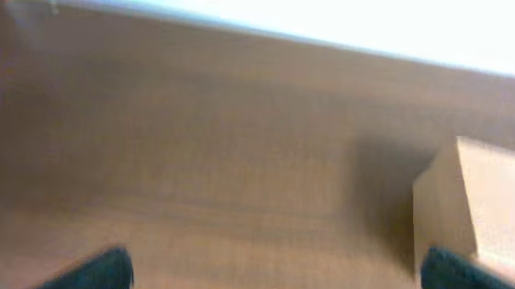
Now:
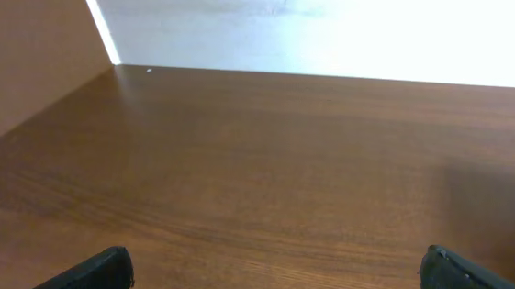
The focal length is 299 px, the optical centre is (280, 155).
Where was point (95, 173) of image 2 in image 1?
[9, 147]
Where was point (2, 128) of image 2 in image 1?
out of view
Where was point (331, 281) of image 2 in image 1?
[258, 249]
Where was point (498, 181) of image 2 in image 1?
[397, 153]
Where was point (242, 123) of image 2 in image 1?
[173, 86]
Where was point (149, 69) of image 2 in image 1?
[52, 5]
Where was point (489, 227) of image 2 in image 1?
[383, 196]
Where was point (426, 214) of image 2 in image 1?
[338, 185]
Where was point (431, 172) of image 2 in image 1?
[347, 145]
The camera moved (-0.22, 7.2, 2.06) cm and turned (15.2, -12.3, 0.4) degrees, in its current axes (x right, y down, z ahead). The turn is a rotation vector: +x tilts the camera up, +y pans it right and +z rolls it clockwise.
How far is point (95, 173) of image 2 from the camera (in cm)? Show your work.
In image 1: (9, 147)
Lens distortion: small
With the camera's turn undone = (9, 147) rotated by (-15.2, 12.3, -0.4) degrees = (103, 225)
Shift in y = 225 - 173 = 52 px
Pixels from centre = 225 - 155 = 70 px
Depth = (focal length * move down - pixels from centre * move ahead) / shift = (299 * 7.2 - 70 * 2.06) / 52 = (2152.8 - 144.2) / 52 = 2008.6 / 52 = 38.6 cm
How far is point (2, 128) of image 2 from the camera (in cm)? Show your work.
In image 1: out of view, so can't triangulate
Estimated depth: about 47.7 cm
